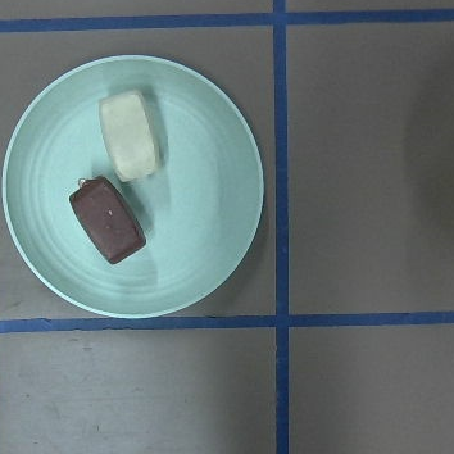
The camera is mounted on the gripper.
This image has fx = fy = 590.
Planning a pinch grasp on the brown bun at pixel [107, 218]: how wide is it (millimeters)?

Around 36 mm.

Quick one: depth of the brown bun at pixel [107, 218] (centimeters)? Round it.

Around 43 cm.

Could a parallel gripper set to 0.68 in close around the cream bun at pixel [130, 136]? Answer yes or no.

No.

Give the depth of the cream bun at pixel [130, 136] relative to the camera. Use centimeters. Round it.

Around 43 cm.

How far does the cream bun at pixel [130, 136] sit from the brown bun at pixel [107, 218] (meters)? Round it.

Around 0.06 m.

